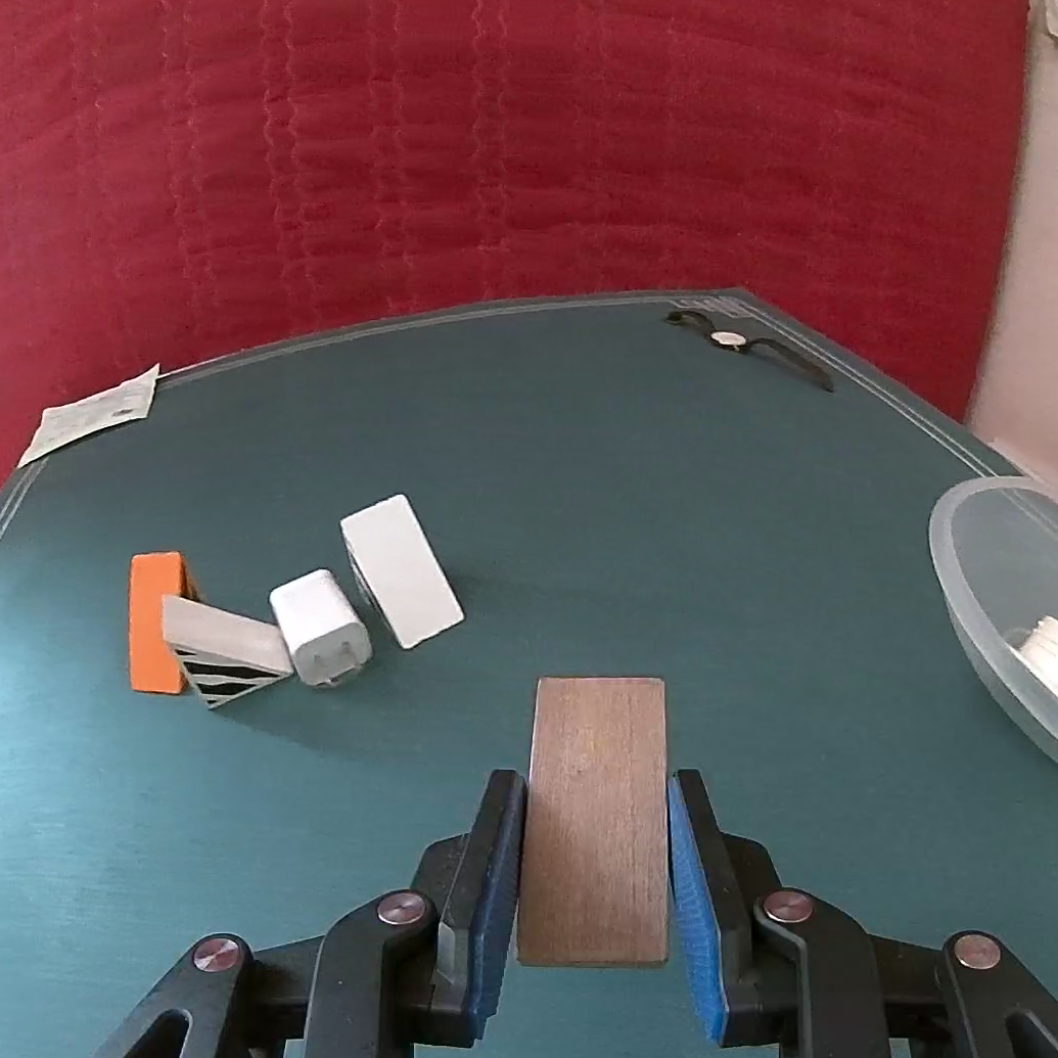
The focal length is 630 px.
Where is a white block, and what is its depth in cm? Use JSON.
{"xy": [391, 557], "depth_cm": 24.5}
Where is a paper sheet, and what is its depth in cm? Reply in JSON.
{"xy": [129, 401], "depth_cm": 42.3}
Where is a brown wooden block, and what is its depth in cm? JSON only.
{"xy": [595, 830], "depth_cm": 11.1}
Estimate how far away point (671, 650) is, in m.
0.250
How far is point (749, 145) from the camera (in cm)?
53.7
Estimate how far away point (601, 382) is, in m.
0.433
